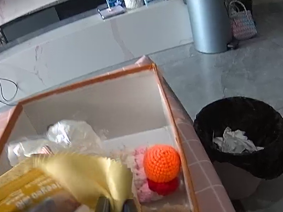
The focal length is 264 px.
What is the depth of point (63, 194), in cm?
18.8
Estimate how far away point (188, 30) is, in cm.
152.3
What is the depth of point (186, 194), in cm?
28.7
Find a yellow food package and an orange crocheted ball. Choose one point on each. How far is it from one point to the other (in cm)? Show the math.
Yellow food package: at (93, 176), depth ~ 14.2 cm
Orange crocheted ball: at (162, 162), depth ~ 27.4 cm
Offset across the image ~ 5.9 cm
Depth offset = 27.4 - 14.2 = 13.2 cm
Total distance = sqrt(offset across the image**2 + depth offset**2) = sqrt(5.9**2 + 13.2**2) = 14.5 cm
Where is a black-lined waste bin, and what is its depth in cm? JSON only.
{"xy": [241, 131], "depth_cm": 71.7}
